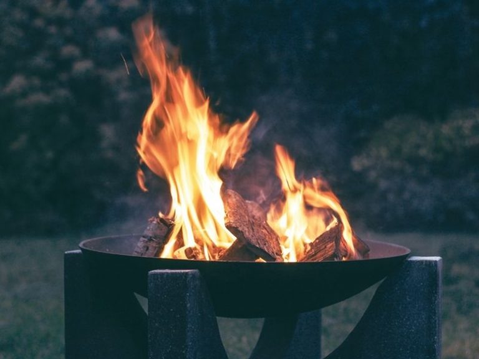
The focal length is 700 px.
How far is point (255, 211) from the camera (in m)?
3.197
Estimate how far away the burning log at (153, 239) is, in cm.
283.0
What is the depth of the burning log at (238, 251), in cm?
264.5
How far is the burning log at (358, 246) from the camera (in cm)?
298.4
